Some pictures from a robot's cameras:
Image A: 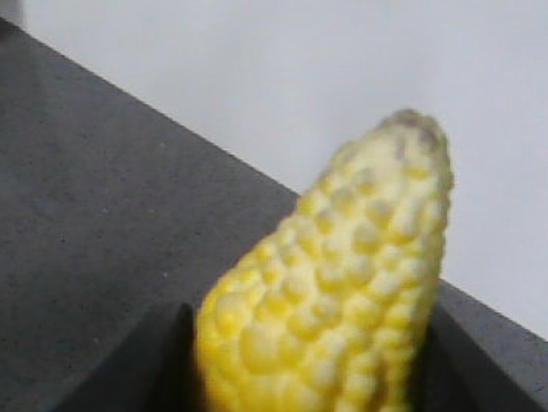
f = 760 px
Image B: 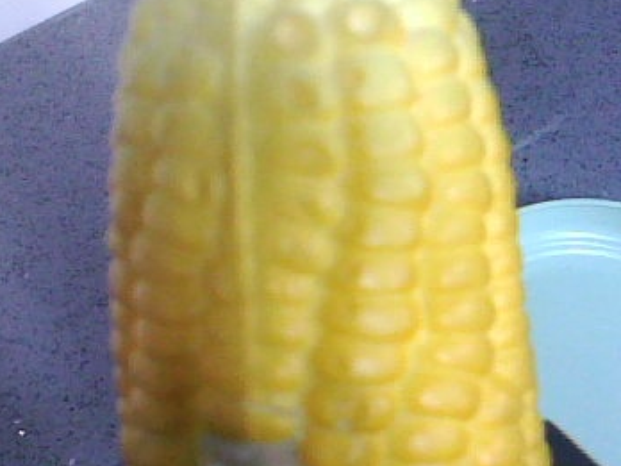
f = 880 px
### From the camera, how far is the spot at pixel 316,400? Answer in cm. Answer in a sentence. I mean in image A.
Measured from the camera, the spot at pixel 316,400 is 9.7 centimetres away.

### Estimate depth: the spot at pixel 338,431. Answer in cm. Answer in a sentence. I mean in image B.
The z-distance from the camera to the spot at pixel 338,431 is 8.2 centimetres.

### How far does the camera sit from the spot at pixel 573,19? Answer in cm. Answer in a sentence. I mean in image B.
Measured from the camera, the spot at pixel 573,19 is 58.0 centimetres away.

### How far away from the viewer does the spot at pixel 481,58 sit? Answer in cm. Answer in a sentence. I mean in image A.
The spot at pixel 481,58 lies at roughly 53.2 centimetres from the camera.

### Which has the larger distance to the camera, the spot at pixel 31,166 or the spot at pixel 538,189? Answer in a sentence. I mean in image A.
As for the spot at pixel 31,166 and the spot at pixel 538,189, the farther away is the spot at pixel 31,166.

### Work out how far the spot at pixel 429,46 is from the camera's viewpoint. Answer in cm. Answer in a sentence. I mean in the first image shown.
Relative to the camera, the spot at pixel 429,46 sits at a depth of 55.5 centimetres.

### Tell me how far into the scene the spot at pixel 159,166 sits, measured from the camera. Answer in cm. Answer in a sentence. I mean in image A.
The camera's distance to the spot at pixel 159,166 comes out to 77.8 centimetres.

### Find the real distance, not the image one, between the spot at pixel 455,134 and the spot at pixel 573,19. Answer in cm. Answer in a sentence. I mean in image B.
Between the spot at pixel 455,134 and the spot at pixel 573,19, the distance is 53.4 centimetres.

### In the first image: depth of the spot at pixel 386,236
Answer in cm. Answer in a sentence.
In camera coordinates, the spot at pixel 386,236 has a depth of 9.7 centimetres.

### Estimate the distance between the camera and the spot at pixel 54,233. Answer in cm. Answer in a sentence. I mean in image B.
From where the picture was taken, the spot at pixel 54,233 is about 51.6 centimetres away.

